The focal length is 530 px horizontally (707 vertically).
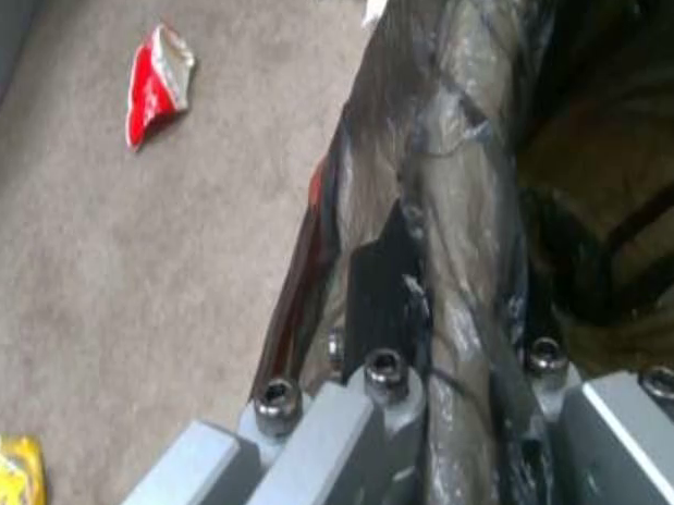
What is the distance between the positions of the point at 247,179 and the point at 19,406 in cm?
32.4

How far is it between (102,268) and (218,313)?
6.90 inches

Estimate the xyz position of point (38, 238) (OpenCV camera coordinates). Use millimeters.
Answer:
(-396, -13, 733)

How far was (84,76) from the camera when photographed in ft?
2.92

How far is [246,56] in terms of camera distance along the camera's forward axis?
0.84m

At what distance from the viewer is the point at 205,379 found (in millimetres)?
583

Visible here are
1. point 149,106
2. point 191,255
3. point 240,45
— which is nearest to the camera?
point 191,255

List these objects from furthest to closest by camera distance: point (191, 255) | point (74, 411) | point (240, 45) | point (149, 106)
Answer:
point (240, 45) > point (149, 106) > point (191, 255) > point (74, 411)

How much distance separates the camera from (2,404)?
617mm

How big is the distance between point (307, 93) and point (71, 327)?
1.245ft

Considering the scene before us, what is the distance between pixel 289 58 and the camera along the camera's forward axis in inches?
32.14

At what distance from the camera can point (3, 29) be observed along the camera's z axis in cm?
90.4

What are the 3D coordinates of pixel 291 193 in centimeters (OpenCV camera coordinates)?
(-5.7, -5.5, 68.6)

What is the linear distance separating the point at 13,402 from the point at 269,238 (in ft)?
1.03

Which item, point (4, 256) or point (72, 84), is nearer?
point (4, 256)

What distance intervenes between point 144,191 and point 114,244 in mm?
70

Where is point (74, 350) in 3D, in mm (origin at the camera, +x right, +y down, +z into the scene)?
(-300, 85, 633)

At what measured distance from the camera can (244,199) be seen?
696 millimetres

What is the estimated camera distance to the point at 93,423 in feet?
1.91

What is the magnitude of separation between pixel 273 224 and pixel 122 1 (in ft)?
1.78

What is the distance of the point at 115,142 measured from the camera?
31.36 inches

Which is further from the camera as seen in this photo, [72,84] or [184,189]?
[72,84]

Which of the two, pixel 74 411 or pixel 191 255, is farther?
pixel 191 255
